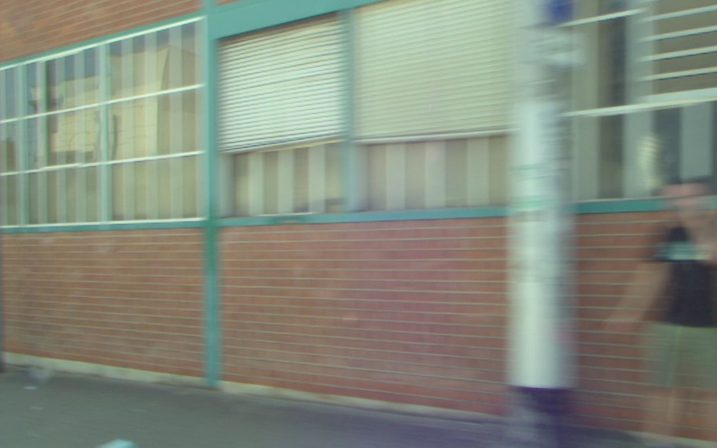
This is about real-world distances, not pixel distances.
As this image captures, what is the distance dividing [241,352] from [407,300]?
198 centimetres

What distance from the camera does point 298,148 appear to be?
672 cm

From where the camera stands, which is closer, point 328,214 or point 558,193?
point 558,193

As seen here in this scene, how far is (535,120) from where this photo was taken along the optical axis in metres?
4.65

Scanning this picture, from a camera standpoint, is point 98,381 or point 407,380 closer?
point 407,380

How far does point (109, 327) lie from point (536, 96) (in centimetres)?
565

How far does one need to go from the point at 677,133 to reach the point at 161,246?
5.11m

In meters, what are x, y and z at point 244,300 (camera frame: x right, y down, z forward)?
(-1.08, 0.71, 6.95)

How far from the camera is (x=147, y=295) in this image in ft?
25.6

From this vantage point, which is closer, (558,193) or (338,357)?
(558,193)

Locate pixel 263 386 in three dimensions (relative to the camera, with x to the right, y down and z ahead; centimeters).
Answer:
(-89, 148, 677)

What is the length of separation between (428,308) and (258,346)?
1.91 meters

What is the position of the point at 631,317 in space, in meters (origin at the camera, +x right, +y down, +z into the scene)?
(1.75, 0.57, 4.45)

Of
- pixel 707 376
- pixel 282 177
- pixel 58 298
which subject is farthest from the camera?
pixel 58 298

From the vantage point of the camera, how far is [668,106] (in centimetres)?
484

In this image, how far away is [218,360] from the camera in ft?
23.4

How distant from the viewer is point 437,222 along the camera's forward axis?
572 cm

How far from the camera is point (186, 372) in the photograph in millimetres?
7399

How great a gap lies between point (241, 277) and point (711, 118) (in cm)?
432

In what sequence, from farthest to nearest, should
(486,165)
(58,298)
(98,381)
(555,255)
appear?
(58,298), (98,381), (486,165), (555,255)

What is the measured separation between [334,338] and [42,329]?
448cm

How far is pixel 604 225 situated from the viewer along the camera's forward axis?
4.93 m

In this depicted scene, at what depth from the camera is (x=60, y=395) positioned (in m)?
7.34
